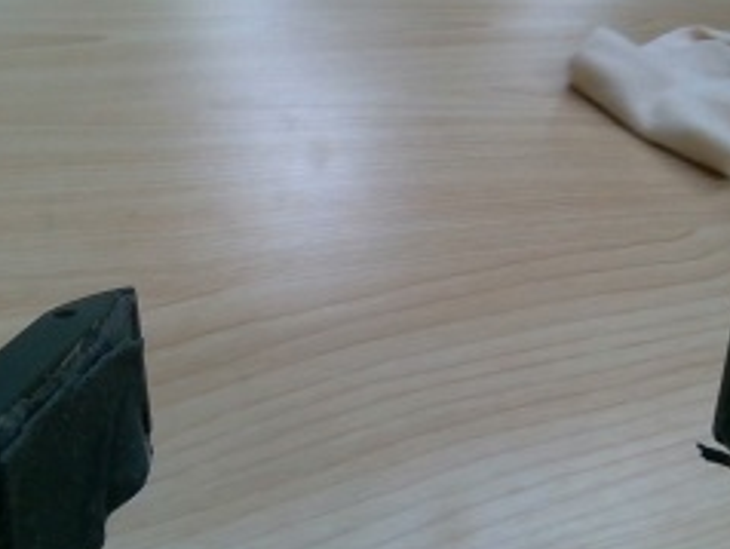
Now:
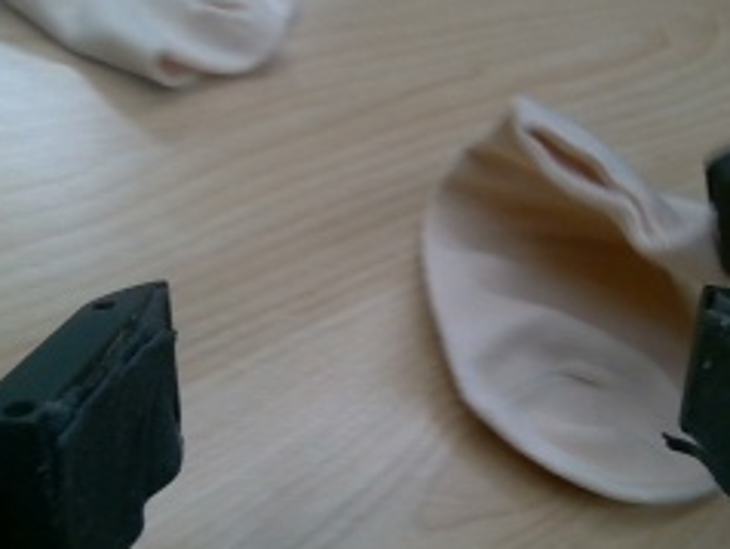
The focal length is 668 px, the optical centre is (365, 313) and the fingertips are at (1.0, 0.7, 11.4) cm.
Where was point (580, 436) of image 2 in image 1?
out of view
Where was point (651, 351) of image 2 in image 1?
out of view
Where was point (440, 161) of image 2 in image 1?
out of view
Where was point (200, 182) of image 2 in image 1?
out of view
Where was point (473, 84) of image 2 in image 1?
out of view
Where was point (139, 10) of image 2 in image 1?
[706, 111]
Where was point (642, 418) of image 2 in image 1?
out of view
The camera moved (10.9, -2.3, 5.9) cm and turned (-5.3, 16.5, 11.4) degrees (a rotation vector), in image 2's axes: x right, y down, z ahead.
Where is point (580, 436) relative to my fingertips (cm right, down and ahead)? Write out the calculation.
Same point in image 1: out of view, so can't triangulate
Depth ~ 15.9 cm
Right of the camera = (x - centre x) * depth / focal length = (580 - 365) * 15.9 / 668 = 5.1 cm
Down from the camera = (y - centre y) * depth / focal length = (436 - 313) * 15.9 / 668 = 2.9 cm
From the fingertips = (right, down, depth) - fingertips = (5.1, 2.9, 15.9) - (1.0, 0.7, 11.4) = (4.1, 2.2, 4.5) cm
Between the fingers? no
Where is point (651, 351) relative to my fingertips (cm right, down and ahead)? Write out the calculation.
Same point in image 1: out of view, so can't triangulate
Depth ~ 17.4 cm
Right of the camera = (x - centre x) * depth / focal length = (651 - 365) * 17.4 / 668 = 7.4 cm
Down from the camera = (y - centre y) * depth / focal length = (351 - 313) * 17.4 / 668 = 1.0 cm
From the fingertips = (right, down, depth) - fingertips = (7.4, 1.0, 17.4) - (1.0, 0.7, 11.4) = (6.4, 0.3, 6.0) cm
Between the fingers? no
